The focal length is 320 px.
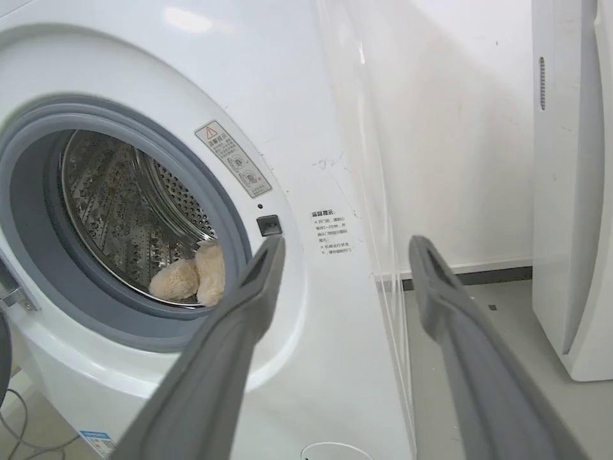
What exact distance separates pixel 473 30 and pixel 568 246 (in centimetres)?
46.5

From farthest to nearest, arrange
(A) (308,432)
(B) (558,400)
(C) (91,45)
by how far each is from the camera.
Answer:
(B) (558,400) → (A) (308,432) → (C) (91,45)

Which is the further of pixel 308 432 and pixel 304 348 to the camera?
pixel 308 432

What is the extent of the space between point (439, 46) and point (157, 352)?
0.768 meters

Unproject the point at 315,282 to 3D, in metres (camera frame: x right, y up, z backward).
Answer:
(0.010, -0.055, -0.333)

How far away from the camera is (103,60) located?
301 mm

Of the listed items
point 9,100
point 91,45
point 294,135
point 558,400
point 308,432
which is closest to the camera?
point 294,135

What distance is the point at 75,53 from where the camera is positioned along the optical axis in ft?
1.001

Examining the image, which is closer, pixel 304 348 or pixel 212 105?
pixel 212 105

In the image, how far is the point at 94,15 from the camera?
0.892 feet

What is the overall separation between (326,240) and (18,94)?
35.4cm

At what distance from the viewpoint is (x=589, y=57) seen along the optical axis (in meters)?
0.336

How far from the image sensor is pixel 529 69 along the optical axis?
60.2cm

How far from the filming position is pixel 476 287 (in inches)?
32.98

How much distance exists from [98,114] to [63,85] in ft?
0.143

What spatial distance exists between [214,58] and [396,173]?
1.935ft

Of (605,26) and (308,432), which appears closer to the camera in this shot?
(605,26)

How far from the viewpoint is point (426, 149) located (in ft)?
2.371

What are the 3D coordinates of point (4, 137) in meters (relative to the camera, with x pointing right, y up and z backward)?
(-0.335, 0.103, -0.370)

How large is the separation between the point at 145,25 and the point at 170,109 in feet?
0.226

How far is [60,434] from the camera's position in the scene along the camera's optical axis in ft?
2.693

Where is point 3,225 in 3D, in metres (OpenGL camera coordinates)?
(-0.394, 0.006, -0.437)

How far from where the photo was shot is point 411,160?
744mm
